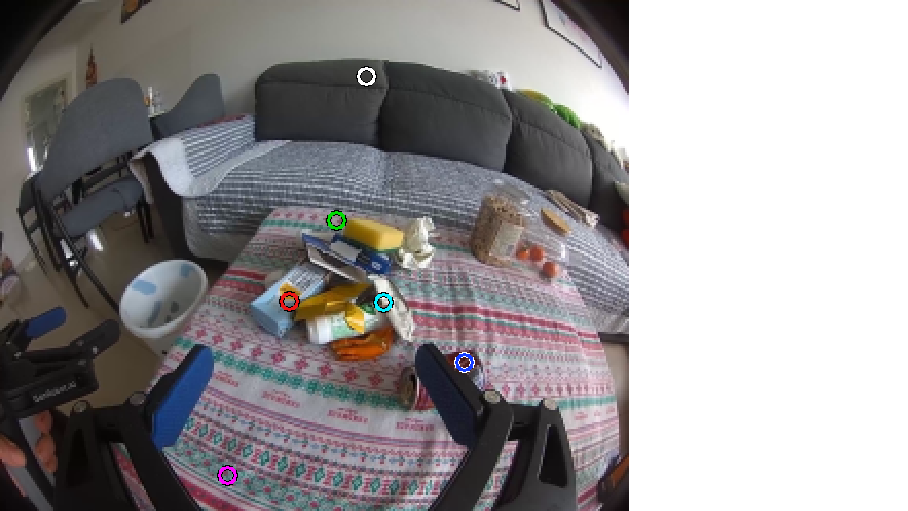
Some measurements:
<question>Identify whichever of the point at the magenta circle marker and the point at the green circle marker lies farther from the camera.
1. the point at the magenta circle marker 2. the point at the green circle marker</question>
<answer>2. the point at the green circle marker</answer>
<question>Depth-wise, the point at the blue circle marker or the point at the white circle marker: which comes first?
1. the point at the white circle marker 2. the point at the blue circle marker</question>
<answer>2. the point at the blue circle marker</answer>
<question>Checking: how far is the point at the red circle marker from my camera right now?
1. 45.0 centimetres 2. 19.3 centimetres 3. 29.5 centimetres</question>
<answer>3. 29.5 centimetres</answer>
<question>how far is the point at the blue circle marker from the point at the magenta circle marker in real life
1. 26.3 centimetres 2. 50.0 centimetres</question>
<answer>1. 26.3 centimetres</answer>
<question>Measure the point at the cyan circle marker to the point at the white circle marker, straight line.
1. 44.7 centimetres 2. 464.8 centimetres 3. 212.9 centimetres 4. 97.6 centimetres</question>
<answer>4. 97.6 centimetres</answer>
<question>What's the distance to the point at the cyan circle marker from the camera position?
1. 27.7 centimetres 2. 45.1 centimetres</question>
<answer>1. 27.7 centimetres</answer>
